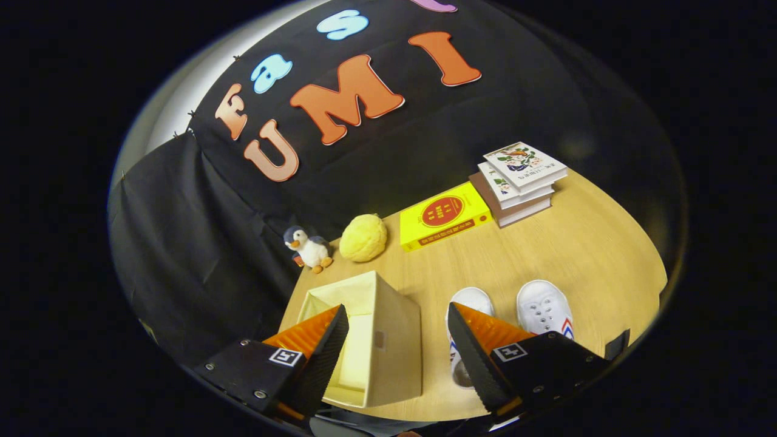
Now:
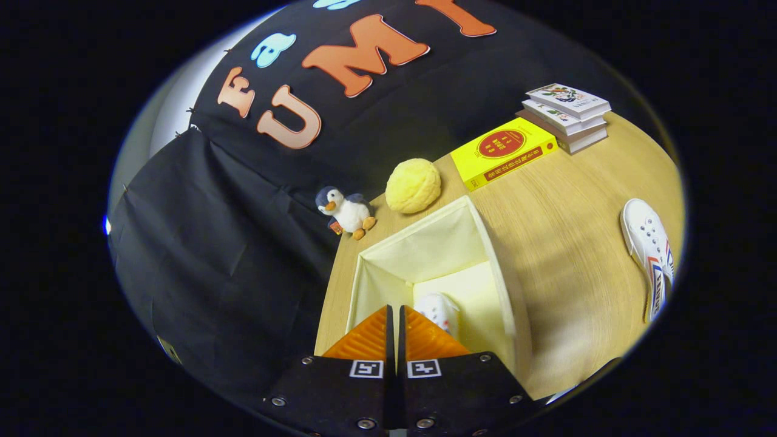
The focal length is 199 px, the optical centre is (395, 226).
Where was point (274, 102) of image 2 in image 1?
[261, 133]
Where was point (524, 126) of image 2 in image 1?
[468, 194]
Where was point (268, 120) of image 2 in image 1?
[254, 149]
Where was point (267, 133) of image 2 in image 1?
[252, 160]
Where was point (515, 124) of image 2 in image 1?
[462, 190]
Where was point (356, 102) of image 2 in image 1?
[331, 149]
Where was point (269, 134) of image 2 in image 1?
[254, 162]
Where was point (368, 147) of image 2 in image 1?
[336, 191]
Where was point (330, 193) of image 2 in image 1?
[296, 232]
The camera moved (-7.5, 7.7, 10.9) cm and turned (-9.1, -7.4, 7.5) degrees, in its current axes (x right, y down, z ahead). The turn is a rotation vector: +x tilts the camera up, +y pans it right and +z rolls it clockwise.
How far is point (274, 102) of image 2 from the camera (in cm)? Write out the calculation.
Same point in image 1: (261, 133)
Lens distortion: too large to triangulate
Depth ≈ 53.2 cm
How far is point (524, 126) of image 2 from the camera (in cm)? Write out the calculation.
Same point in image 1: (468, 194)
Lens distortion: too large to triangulate
Depth ≈ 39.9 cm
